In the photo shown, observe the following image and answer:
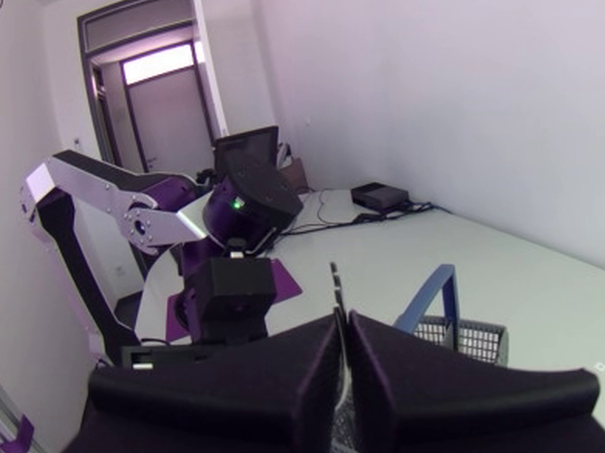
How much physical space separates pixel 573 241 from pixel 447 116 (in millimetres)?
509

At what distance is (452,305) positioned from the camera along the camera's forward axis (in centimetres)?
39.3

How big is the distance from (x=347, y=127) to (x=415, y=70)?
620mm

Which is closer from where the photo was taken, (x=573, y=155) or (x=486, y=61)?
(x=573, y=155)

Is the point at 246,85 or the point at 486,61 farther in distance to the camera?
the point at 246,85

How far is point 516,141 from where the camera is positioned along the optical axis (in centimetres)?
71.6

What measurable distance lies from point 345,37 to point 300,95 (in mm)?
763

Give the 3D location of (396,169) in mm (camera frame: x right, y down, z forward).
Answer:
(356, -219, 1293)

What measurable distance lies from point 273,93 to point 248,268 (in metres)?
2.647

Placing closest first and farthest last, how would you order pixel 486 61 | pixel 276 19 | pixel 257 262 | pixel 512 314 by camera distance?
pixel 257 262
pixel 512 314
pixel 486 61
pixel 276 19

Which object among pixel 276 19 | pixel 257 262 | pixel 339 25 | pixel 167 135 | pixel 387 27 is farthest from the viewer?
pixel 167 135

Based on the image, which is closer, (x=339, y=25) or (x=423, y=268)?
(x=423, y=268)

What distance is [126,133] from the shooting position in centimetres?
395.3

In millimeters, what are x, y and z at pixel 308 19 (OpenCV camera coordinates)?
(1, -1074, 1603)

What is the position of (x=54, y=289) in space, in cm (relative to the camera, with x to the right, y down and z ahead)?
(-176.5, 43.2, 200.5)

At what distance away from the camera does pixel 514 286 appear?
0.608m

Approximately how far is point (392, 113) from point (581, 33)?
2.596 ft

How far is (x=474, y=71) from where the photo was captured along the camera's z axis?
2.520 feet

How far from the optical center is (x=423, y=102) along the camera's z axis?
101.4cm

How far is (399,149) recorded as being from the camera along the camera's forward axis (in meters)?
1.233

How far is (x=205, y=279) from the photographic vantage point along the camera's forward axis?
21.8 cm

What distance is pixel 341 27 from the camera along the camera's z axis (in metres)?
1.332

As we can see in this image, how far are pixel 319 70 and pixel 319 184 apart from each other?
76.5 cm
